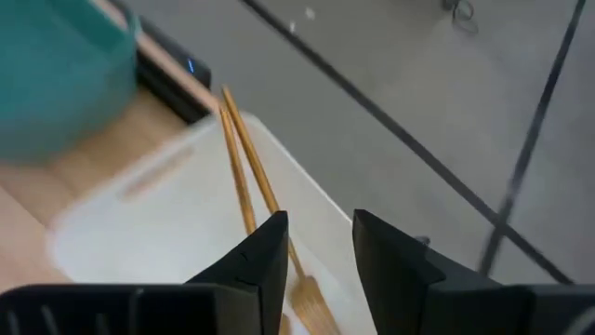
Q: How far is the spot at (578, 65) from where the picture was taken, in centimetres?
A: About 249.8 cm
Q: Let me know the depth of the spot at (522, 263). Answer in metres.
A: About 1.484 m
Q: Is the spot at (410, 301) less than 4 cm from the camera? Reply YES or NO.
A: NO
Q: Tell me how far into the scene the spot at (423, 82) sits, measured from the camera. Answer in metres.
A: About 1.760 m
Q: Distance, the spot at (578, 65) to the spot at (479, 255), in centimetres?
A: About 224.2 cm
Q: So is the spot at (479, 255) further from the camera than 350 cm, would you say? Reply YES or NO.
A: NO
